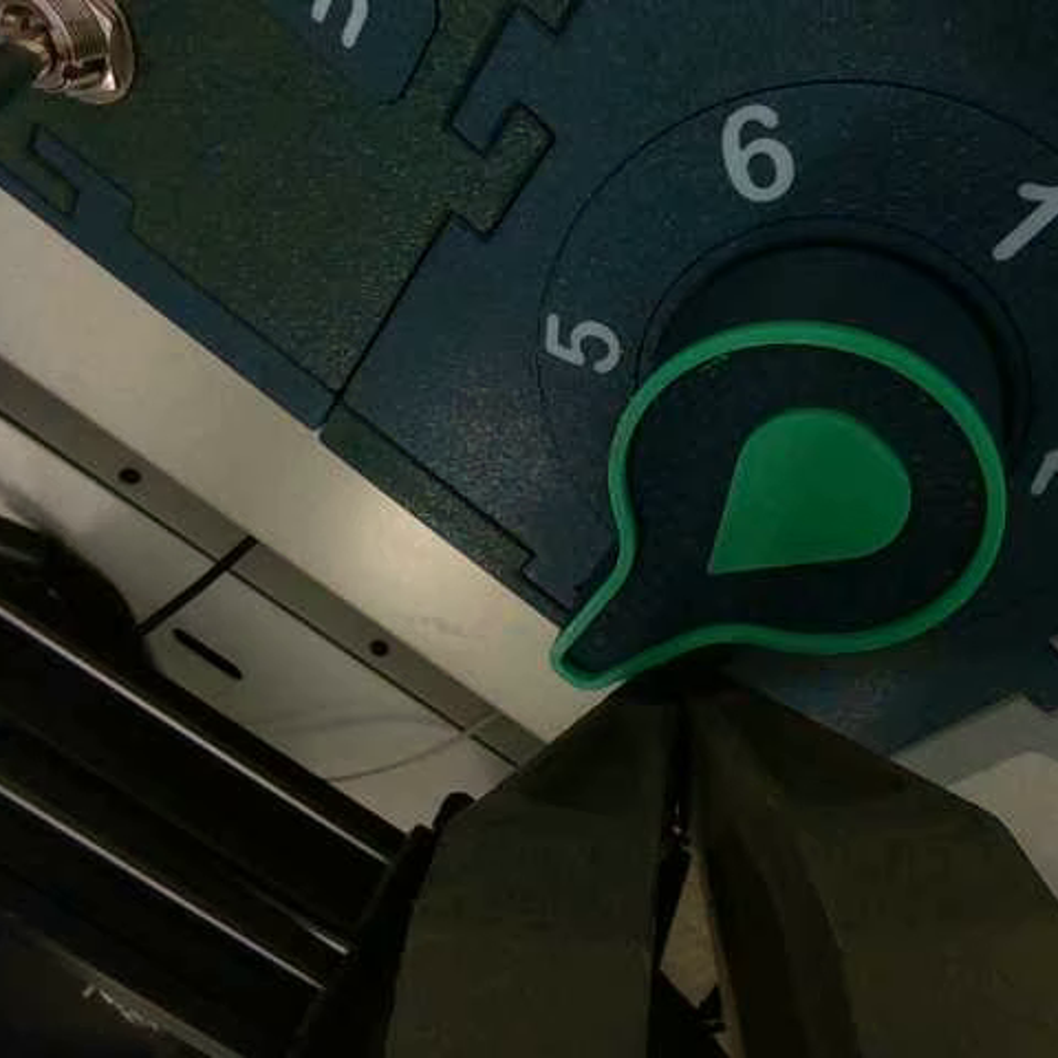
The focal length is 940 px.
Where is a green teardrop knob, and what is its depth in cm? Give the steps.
Pixel: (805, 497)
Opposite edges: (763, 648), (875, 247)
Size in pixels = sqrt((875 - 763)^2 + (648 - 247)^2) = 416 px
Physical size: about 4.6 cm
Distance = focal length * physical size / size in pixels = 940 * 4.6 / 416 = 10.4 cm
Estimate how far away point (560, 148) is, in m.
0.104
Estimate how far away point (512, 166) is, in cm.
10.7
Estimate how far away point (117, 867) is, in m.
0.325
